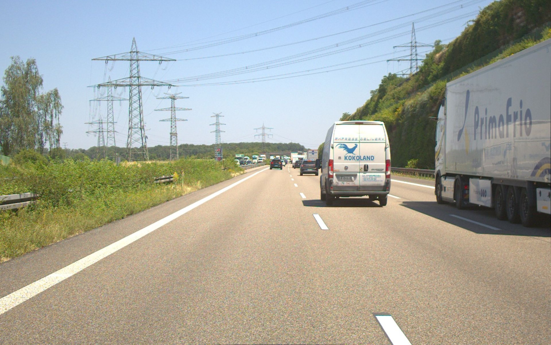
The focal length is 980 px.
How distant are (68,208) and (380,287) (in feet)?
44.0

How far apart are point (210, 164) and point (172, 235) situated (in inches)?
1743

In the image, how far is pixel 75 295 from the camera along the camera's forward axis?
11.0 meters

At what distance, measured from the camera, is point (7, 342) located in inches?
321

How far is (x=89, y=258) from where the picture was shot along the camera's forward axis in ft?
48.9

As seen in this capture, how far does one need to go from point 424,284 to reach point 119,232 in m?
9.66

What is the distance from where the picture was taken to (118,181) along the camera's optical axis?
30906mm

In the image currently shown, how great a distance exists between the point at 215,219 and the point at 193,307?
48.3 ft

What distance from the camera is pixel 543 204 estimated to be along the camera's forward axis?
70.6 ft

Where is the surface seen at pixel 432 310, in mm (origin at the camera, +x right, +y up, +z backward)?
(1618, -1430, -10015)

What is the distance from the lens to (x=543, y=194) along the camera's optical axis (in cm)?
2172

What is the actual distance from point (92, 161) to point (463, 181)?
1160 centimetres

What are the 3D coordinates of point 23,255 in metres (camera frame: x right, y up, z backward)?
(-3.88, -1.33, -15.23)

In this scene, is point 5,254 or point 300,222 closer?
point 5,254

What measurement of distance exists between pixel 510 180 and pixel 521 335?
16472 millimetres

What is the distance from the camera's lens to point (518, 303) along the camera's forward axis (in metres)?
10.5

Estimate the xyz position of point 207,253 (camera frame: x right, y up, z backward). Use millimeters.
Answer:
(-1065, -1341, -15765)

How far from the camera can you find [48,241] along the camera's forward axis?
1694cm

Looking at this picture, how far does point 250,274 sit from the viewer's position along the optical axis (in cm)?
1303

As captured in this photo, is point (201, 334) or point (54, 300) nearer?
point (201, 334)

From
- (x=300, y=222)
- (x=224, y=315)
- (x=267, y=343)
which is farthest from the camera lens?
(x=300, y=222)

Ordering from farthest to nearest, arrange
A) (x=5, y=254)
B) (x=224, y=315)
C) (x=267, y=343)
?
(x=5, y=254) > (x=224, y=315) > (x=267, y=343)
